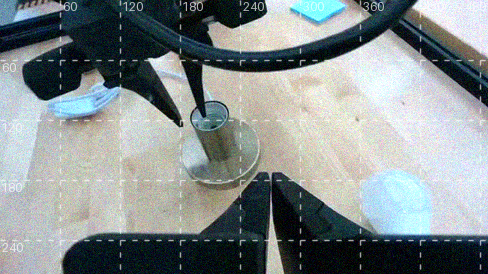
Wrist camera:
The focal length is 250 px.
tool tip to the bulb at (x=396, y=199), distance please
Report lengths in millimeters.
Approx. 224 mm
